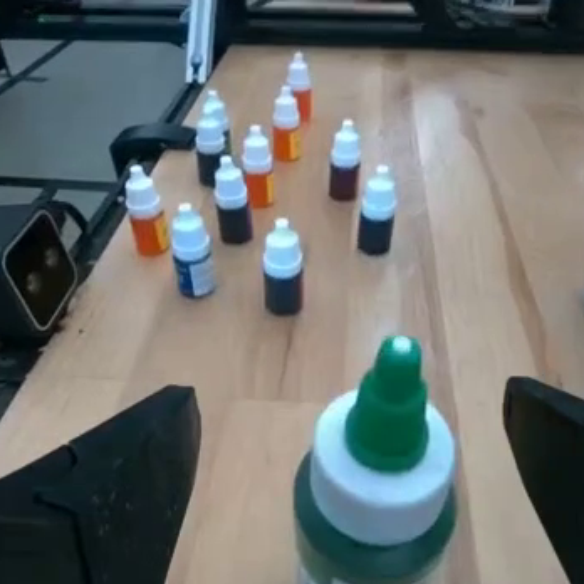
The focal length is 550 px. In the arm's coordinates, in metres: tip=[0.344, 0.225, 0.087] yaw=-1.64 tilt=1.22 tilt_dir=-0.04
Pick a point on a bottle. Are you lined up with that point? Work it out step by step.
Bottle: pixel (383, 470)
Where the gripper would land if lowered vertically: (355, 396)
Error right in the image ≈ 0.004 m
Error up in the image ≈ -0.018 m
Image right, in the arm's axes = (cos(yaw), sin(yaw)) = (cos(-1.64), sin(-1.64)) = (-0.069, -0.998)
Image up, in the arm's axes = (-sin(yaw), cos(yaw)) = (0.998, -0.069)
Move = error right × image right + error up × image up = 0.004 × (-0.069, -0.998) + (-0.018) × (0.998, -0.069) = (-0.018, -0.003) m
Goal = tip + move = (0.344, 0.225) + (-0.018, -0.003) = (0.326, 0.222) m
Distance to move = √((-0.018)² + (-0.003)²) = 0.018 m
Lined up (within 0.02 m)? 0.018 < 0.02, so yes
